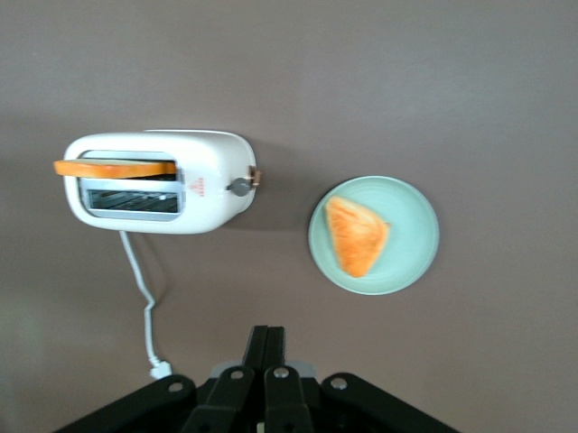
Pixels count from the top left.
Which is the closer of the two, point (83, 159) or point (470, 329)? In this photo, of point (83, 159) and point (470, 329), the one closer to the camera is point (83, 159).
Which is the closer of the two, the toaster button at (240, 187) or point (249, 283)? In this photo, of the toaster button at (240, 187) and point (249, 283), the one closer to the camera is the toaster button at (240, 187).
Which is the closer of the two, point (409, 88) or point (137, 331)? In this photo, of point (409, 88) and point (137, 331), the one closer to the camera is point (409, 88).
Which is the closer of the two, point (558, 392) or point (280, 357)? In this photo, of point (558, 392) and point (280, 357), the one closer to the camera is point (280, 357).
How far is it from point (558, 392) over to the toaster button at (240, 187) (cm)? A straight line from point (558, 392) to the toaster button at (240, 187) would be 64.4 cm long.
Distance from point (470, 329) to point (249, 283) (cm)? The vector from point (249, 283) to point (470, 329) has a length of 39.0 cm.
